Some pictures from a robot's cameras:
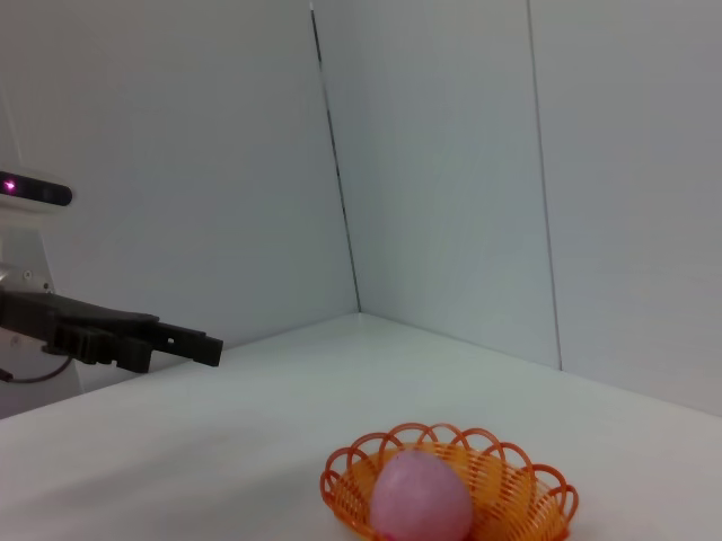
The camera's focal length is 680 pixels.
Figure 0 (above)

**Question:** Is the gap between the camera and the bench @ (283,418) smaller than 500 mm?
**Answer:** no

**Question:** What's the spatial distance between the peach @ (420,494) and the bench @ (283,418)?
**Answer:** approx. 295 mm

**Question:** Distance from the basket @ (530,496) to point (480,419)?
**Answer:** approx. 178 mm

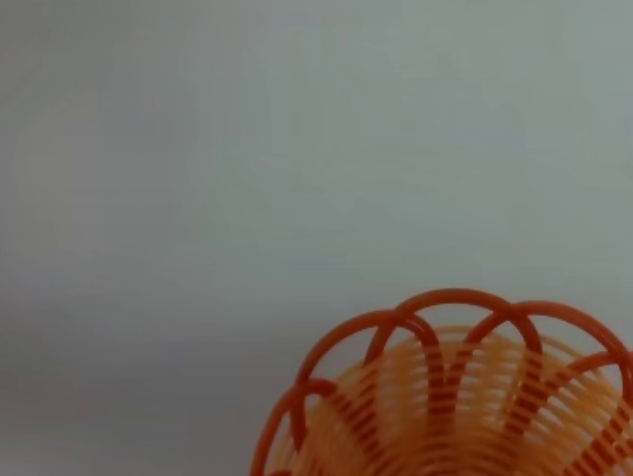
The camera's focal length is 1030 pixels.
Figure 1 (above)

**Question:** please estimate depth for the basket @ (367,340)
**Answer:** approx. 272 mm

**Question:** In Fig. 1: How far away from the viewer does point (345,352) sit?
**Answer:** approx. 270 mm

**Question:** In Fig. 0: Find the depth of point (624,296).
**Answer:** approx. 597 mm

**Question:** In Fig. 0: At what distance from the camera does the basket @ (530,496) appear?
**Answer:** approx. 428 mm

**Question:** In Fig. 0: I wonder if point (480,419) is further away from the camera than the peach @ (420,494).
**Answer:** yes

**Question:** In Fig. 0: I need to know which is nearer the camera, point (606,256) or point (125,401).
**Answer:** point (606,256)

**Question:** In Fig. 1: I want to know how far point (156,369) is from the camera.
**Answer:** approx. 287 mm

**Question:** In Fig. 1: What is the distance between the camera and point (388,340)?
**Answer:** approx. 260 mm

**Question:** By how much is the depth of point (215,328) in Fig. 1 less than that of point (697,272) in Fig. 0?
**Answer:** 238 mm

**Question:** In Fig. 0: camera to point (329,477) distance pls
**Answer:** approx. 472 mm

